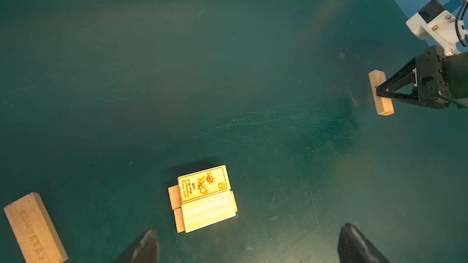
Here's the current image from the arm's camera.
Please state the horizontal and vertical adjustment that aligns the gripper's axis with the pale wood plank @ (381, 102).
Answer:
Right 9.1 inches / down 2.8 inches
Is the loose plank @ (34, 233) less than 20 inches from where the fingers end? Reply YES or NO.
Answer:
YES
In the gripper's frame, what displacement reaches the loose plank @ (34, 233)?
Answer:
Left 8.3 inches / down 4.6 inches / forward 3.6 inches
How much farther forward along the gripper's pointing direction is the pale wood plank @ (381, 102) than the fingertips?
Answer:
11.0 inches
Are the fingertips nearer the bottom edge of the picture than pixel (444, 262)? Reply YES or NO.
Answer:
NO
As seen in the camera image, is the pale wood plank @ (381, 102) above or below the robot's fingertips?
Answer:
Above
